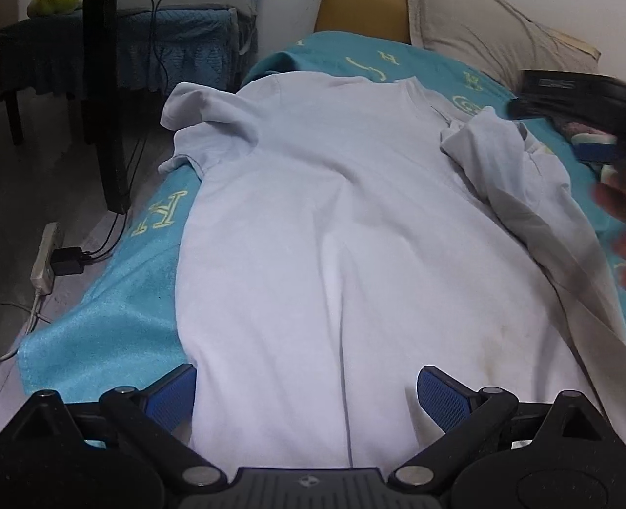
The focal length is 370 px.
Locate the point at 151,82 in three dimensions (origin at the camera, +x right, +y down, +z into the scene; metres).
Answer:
(-0.411, -0.452, 0.802)

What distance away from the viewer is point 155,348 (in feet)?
0.577

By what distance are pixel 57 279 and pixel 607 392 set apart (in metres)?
0.880

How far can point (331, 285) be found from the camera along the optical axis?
218mm

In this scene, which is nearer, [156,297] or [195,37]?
[156,297]

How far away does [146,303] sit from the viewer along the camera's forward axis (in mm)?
184

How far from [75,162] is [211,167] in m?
0.893

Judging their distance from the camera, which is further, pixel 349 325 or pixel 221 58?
pixel 221 58

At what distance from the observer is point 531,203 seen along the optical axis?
1.049 feet

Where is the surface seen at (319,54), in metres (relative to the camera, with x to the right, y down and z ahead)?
(0.013, -0.352, 0.572)

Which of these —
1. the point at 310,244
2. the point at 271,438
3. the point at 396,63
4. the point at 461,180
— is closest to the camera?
the point at 271,438

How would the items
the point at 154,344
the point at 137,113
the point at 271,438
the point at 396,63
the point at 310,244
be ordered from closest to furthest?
the point at 271,438 → the point at 154,344 → the point at 310,244 → the point at 396,63 → the point at 137,113

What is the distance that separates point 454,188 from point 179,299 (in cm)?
25.6

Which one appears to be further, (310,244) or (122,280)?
(310,244)

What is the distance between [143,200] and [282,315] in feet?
2.596

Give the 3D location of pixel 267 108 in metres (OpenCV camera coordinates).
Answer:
(-0.047, -0.152, 0.355)

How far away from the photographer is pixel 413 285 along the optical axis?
229 mm

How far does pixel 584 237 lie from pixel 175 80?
907mm

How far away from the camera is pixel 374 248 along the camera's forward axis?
0.245 metres

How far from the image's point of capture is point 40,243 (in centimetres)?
68.6

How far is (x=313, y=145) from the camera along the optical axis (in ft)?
1.010

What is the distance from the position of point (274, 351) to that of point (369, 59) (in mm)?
657

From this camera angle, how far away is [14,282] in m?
0.602
